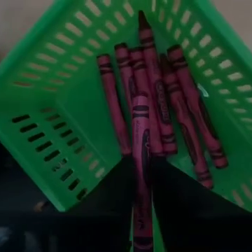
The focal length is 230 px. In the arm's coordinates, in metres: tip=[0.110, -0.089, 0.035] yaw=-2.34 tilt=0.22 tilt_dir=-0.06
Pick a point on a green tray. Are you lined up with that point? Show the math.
Green tray: at (38, 105)
Spot straight below the gripper: (143, 167)
Gap right in the picture ~ -0.072 m
Gap up in the picture ~ 0.027 m
Picture right, in the arm's axes = (cos(yaw), sin(yaw)) = (cos(-2.34), sin(-2.34)) = (-0.696, -0.718)
Picture up, in the arm's axes = (-sin(yaw), cos(yaw)) = (0.718, -0.696)
Move = gap right * picture right + gap up * picture up = -0.072 * (-0.696, -0.718) + 0.027 * (0.718, -0.696) = (0.069, 0.033) m
Target = tip + move = (0.110, -0.089) + (0.069, 0.033) = (0.179, -0.056) m
Length of the move = sqrt(0.069**2 + 0.033**2) = 0.076 m
Lined up (within 0.02 m)? 0.076 >= 0.02, so no
